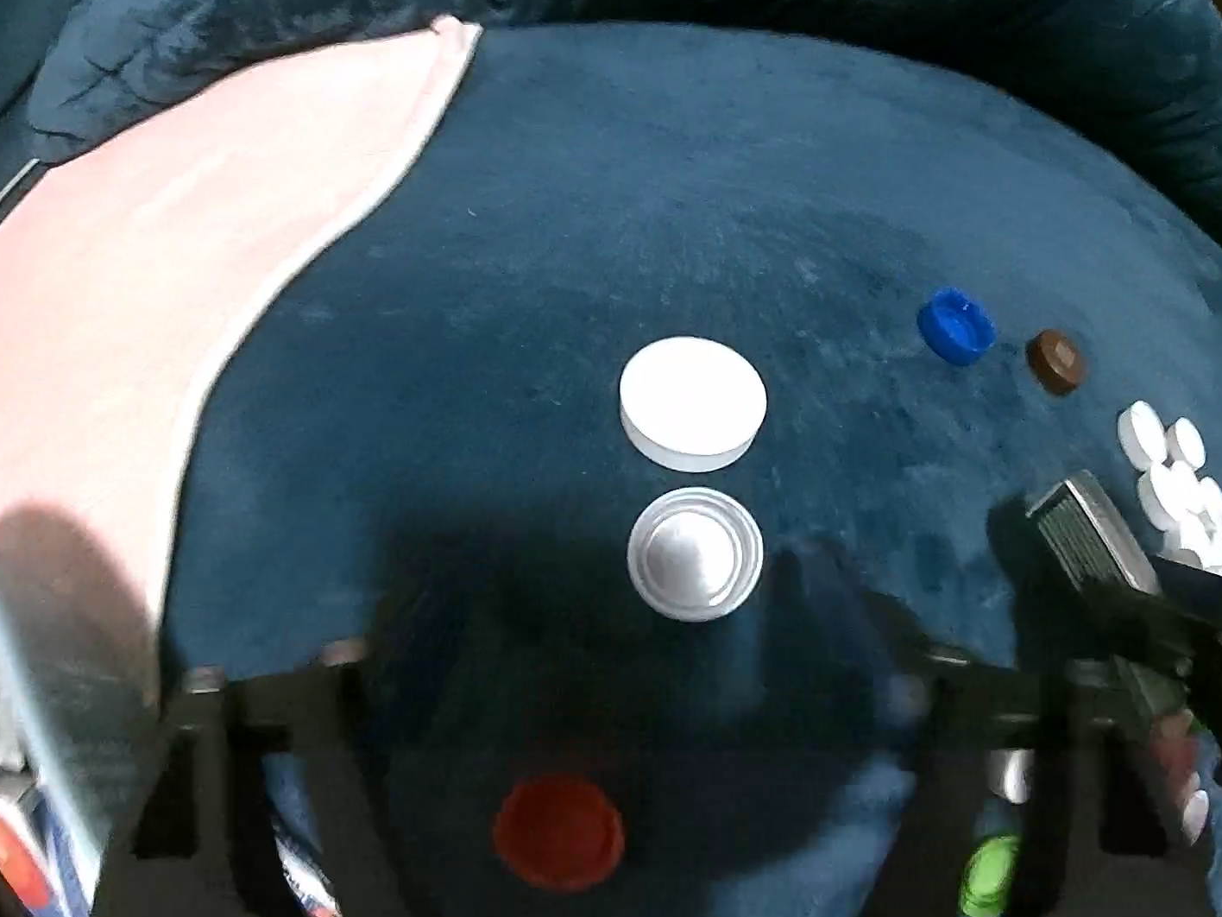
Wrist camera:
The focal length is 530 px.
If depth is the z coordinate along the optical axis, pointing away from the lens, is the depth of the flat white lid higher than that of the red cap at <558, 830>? yes
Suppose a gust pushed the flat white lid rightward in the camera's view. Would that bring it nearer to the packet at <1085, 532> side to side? yes
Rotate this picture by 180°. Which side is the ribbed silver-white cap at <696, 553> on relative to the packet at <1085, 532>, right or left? right
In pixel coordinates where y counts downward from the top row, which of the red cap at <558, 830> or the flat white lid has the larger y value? the red cap
